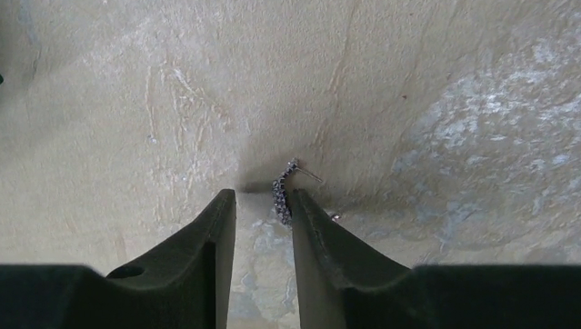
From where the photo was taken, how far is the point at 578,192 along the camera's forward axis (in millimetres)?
133

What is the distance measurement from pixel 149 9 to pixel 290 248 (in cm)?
10.5

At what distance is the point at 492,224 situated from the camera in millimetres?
144

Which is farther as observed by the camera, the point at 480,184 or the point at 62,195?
the point at 62,195

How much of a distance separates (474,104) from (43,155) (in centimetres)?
17.2

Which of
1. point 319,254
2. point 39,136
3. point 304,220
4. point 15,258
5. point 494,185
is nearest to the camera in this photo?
point 319,254

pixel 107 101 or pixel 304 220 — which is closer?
pixel 304 220

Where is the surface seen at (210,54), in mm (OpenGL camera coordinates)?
(-28, 38, -134)

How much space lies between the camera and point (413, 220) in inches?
5.85

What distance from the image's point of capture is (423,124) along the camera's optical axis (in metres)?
0.132

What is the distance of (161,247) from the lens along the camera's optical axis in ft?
0.292

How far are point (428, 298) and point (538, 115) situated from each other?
114mm

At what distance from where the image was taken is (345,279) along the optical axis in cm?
6.8

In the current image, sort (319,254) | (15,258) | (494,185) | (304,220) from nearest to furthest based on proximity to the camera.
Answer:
(319,254)
(304,220)
(494,185)
(15,258)

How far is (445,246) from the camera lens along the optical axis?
0.151m

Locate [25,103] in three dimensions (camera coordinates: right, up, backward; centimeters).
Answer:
(-11.1, 2.6, -15.6)

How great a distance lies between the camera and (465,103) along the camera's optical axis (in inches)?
4.98

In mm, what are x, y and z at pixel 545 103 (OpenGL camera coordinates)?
(77, 19, -122)

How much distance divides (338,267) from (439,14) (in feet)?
0.270

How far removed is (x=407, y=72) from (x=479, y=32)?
22 millimetres

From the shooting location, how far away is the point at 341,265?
7.8 cm

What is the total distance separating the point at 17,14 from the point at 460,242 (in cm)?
18.5

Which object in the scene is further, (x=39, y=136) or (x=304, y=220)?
(x=39, y=136)
